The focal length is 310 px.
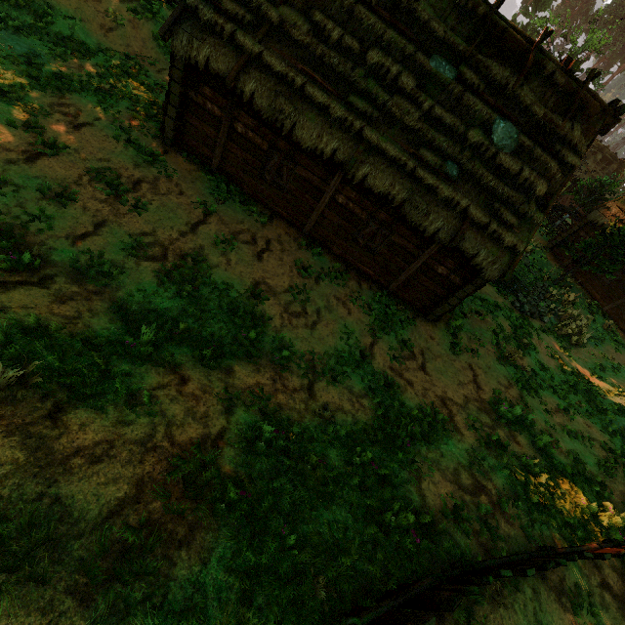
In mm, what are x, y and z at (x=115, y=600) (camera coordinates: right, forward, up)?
(-1876, 2979, -2741)

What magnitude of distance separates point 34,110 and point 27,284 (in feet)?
22.0

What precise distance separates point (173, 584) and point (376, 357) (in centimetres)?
770

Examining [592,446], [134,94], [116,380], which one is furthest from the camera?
[134,94]

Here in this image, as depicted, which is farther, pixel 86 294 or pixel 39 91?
pixel 39 91

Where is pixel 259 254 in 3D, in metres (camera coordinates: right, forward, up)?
(-1.73, 10.16, 1.89)

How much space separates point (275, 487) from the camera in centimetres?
486

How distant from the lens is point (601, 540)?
25.1 feet

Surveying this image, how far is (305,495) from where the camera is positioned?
502 cm

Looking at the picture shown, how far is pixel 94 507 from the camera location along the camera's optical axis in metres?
3.34

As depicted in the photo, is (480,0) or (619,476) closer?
(480,0)

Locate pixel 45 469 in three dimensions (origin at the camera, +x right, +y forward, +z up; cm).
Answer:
(-285, 333, -167)

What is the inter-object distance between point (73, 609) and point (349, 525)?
362cm

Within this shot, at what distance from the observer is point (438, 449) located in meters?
7.70

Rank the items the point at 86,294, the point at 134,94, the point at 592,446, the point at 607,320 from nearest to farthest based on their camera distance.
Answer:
the point at 86,294 → the point at 592,446 → the point at 134,94 → the point at 607,320

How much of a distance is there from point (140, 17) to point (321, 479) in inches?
754

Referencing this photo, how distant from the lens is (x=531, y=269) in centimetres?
2228

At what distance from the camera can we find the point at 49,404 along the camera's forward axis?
3953 mm

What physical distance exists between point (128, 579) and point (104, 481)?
1.02 meters

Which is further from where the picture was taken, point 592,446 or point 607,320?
point 607,320

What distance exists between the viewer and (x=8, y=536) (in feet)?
9.16

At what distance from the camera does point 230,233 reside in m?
10.1

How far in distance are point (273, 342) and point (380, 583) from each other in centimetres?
540
